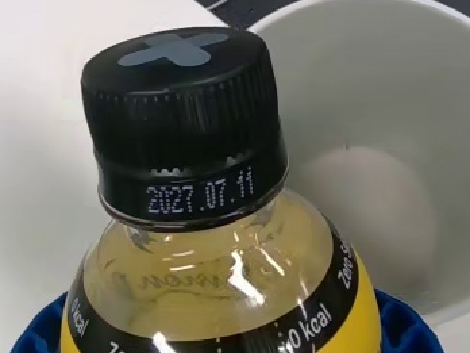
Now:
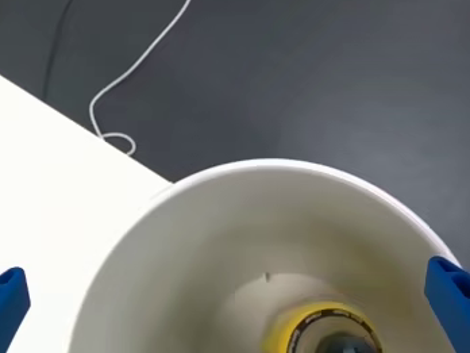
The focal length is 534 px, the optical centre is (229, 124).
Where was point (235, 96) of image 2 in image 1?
hidden
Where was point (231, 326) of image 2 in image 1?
[308, 184]
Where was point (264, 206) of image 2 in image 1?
[365, 51]
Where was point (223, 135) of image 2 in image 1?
hidden
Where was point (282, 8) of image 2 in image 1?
out of view
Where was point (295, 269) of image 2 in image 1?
[373, 144]
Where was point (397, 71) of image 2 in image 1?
out of view
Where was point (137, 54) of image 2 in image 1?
out of view
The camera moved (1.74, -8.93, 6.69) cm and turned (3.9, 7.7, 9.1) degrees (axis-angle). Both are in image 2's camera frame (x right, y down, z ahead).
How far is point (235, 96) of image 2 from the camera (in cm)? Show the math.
In image 1: hidden, so can't triangulate
Estimated depth: about 135.0 cm
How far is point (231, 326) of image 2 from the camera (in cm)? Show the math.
In image 1: (308, 184)
Lens distortion: small
Corrected for the turn = (308, 184) rotated by (-3.9, -7.7, -9.1) degrees = (248, 213)
Shift in y = 213 - 326 = -113 px
Pixels from centre = 213 - 124 = 89 px
Depth = (focal length * move down - pixels from centre * move ahead) / shift = (534 * (-8.93) - 89 * 6.69) / (-113) = (-4768.62 - 595.41) / (-113) = -5364.03 / (-113) = 47.5 cm
